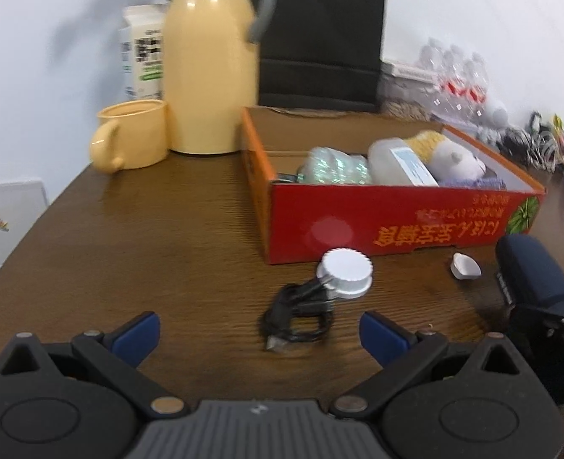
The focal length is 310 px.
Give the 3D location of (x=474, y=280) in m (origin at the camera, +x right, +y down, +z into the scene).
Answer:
(0.177, 0.045, 0.245)

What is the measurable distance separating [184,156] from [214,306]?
280mm

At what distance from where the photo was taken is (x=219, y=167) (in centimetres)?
39.3

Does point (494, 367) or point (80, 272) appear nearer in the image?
point (494, 367)

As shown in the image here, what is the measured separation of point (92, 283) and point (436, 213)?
28.8 centimetres

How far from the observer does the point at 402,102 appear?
1.743 feet

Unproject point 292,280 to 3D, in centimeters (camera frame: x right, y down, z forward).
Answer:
(0.8, 3.8, 23.4)

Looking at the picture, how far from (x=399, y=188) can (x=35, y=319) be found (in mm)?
290

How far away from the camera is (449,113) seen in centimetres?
60.9

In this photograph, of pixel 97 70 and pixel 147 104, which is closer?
pixel 147 104

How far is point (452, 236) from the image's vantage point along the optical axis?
26.8 cm

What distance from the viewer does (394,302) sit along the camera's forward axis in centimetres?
22.1

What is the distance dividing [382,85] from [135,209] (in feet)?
1.564

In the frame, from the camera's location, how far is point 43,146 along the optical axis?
62.9 centimetres

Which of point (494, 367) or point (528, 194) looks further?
point (528, 194)

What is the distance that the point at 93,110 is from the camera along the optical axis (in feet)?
1.970

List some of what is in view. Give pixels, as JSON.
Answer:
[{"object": "cable", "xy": [297, 317]}]

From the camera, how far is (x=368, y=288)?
23.2 cm
